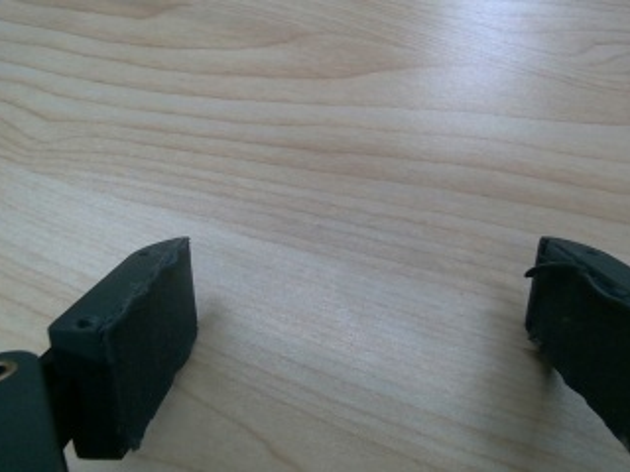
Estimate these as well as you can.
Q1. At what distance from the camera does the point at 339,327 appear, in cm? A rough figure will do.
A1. 10

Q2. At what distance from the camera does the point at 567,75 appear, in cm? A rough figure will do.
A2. 14

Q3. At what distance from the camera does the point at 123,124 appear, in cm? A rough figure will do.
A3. 13

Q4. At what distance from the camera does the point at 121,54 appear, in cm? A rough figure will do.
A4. 15

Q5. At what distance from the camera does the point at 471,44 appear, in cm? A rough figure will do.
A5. 15

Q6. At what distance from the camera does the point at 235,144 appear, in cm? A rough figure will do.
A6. 13

